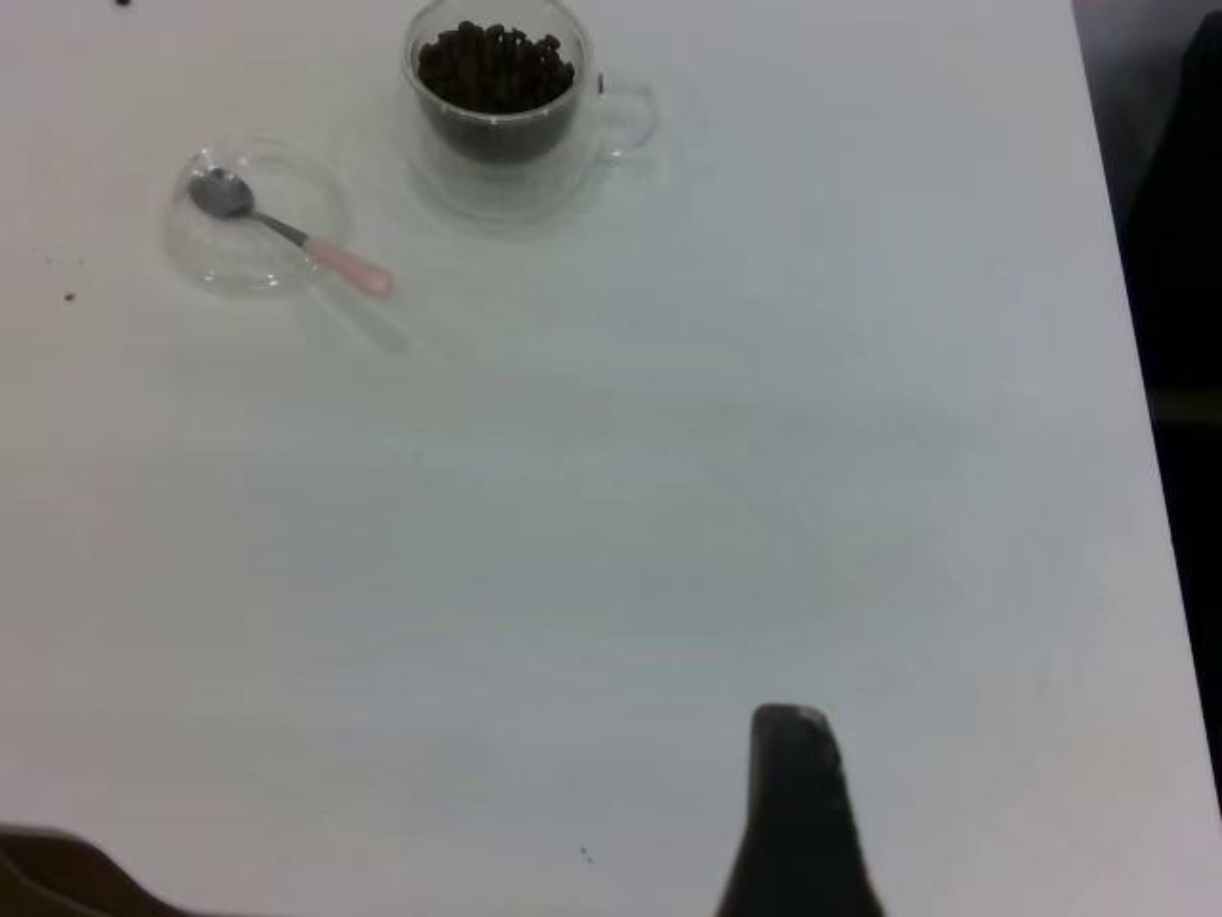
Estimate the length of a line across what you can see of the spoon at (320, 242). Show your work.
Actual span ≈ 10.9 cm
Edge pixels: (194, 179), (392, 278)
Span in the image = sqrt((392 - 194)^2 + (278 - 179)^2) = 221 px
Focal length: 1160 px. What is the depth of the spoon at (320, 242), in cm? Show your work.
Distance = focal length * actual span / span in the image = 1160 * 10.9 / 221 = 57.2 cm
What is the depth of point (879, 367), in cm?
55.1
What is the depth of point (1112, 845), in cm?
45.1
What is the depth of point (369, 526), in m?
0.493
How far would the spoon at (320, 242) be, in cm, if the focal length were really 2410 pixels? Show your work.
Distance = focal length * actual span / span in the image = 2410 * 10.9 / 221 = 118.9 cm
